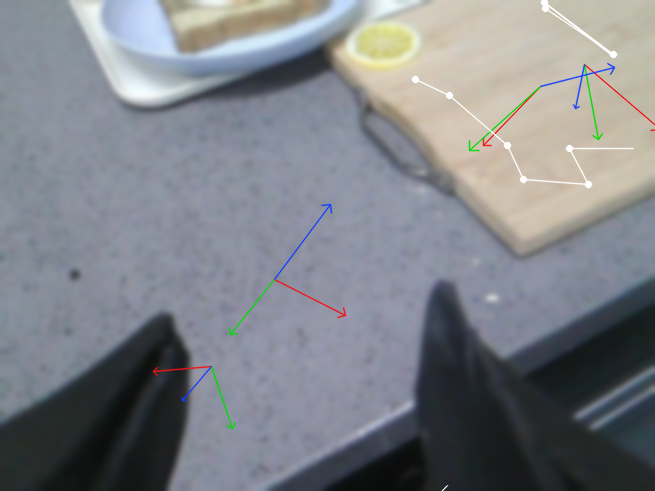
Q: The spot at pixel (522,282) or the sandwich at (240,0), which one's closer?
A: the spot at pixel (522,282)
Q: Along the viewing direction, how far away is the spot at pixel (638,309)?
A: 34.8 cm
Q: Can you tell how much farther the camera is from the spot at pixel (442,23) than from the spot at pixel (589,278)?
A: 14.2 cm
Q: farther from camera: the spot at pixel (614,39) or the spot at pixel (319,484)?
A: the spot at pixel (614,39)
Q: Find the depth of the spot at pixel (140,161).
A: 42.5 cm
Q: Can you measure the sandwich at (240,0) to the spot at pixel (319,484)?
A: 36.0 cm
